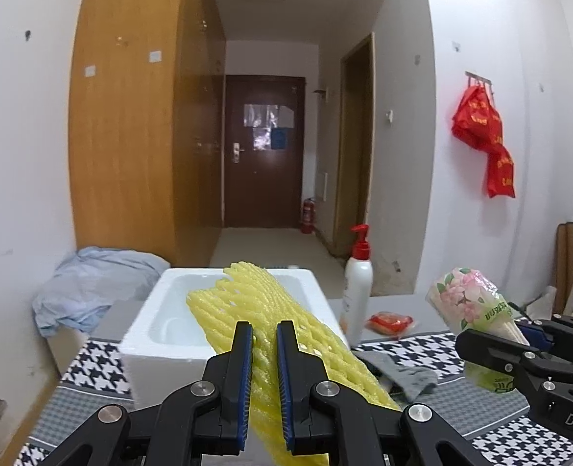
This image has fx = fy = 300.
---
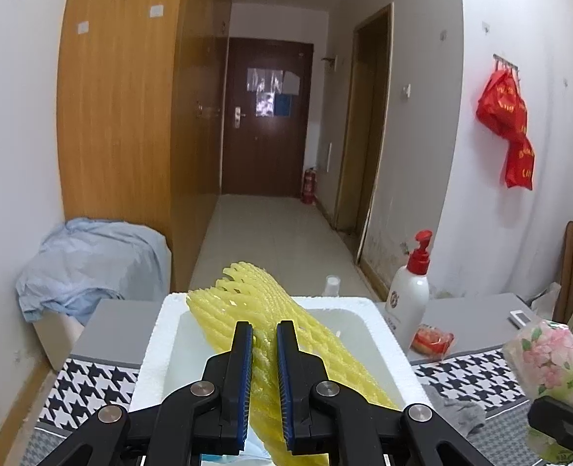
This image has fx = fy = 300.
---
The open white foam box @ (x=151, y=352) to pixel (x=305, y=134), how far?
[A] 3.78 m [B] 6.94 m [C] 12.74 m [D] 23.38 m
A
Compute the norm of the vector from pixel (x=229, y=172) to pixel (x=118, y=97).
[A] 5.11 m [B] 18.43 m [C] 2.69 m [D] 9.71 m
C
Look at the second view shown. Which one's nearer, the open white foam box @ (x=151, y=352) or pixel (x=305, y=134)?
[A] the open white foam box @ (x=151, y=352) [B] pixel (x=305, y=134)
A
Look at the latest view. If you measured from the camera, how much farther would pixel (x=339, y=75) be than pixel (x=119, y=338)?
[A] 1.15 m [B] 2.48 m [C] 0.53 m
B
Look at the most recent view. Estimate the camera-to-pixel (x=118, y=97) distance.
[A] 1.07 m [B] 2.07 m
A
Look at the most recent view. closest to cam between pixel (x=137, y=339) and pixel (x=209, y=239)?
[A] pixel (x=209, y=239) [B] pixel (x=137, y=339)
B
